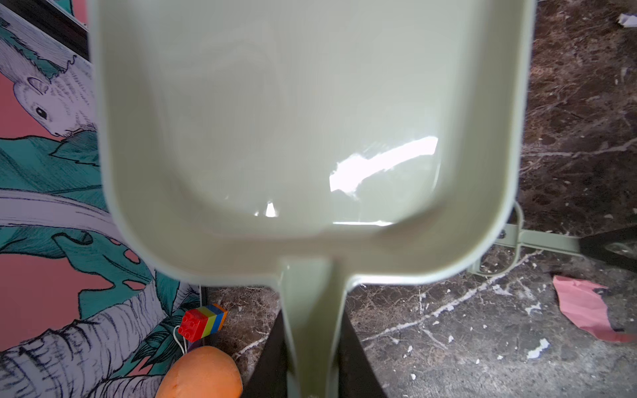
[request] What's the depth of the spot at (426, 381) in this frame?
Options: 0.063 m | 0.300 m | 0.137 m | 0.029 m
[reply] 0.300 m
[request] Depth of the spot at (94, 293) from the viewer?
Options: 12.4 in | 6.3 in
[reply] 12.4 in
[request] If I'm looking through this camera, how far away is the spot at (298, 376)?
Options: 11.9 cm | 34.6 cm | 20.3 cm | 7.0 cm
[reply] 7.0 cm
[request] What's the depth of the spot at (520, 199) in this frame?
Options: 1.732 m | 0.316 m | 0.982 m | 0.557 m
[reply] 0.316 m
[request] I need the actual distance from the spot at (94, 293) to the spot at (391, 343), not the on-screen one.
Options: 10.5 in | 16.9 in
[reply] 16.9 in
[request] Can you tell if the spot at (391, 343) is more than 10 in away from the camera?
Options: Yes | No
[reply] Yes
